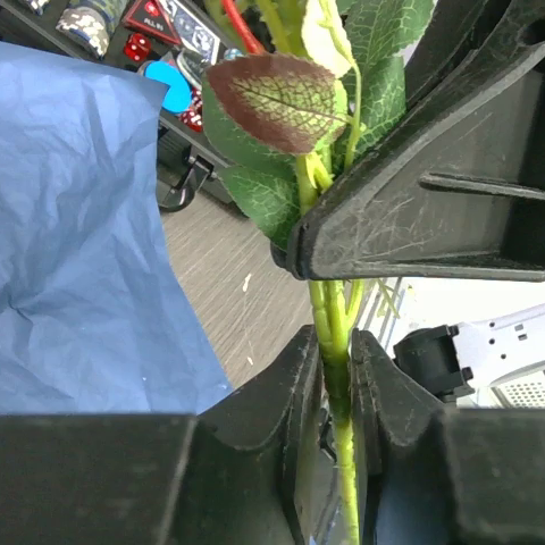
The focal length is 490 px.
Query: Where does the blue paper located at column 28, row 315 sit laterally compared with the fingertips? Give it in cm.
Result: Estimate: 20.5 cm to the left.
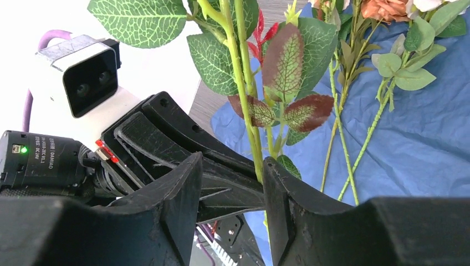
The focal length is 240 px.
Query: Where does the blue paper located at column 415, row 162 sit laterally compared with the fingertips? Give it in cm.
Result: Estimate: 24.5 cm to the right.
